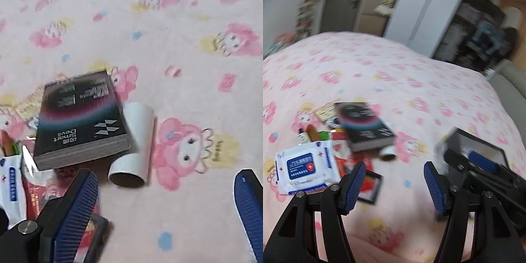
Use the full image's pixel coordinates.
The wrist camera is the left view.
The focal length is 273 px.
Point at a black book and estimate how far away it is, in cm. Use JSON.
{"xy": [80, 123], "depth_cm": 29.3}
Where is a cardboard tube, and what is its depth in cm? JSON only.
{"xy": [133, 149], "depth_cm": 28.8}
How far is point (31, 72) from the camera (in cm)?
44.7
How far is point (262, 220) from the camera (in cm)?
8.0
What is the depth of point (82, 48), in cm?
46.6
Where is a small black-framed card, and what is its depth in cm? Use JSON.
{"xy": [92, 246], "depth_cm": 24.9}
